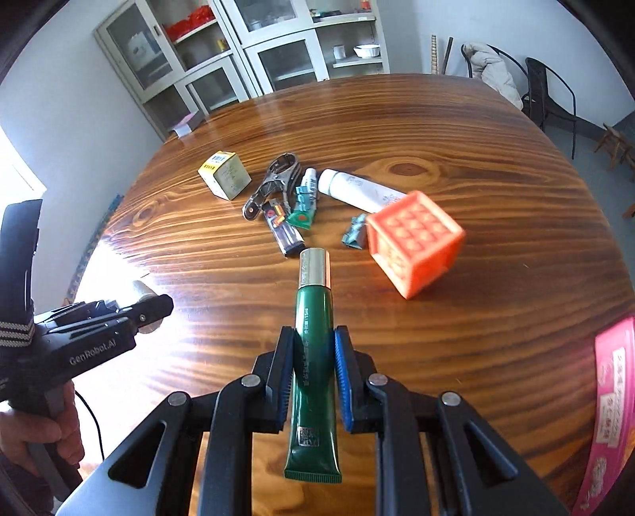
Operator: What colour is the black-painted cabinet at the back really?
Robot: White
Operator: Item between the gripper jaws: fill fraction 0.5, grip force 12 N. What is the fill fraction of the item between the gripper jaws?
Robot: Its fill fraction is 0.5.
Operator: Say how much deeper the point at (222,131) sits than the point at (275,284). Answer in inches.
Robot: 9.8 inches
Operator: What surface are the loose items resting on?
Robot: A wooden table
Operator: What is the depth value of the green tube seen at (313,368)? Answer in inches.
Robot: 4.1 inches
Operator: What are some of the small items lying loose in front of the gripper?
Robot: Tubes, an orange cube, a small box
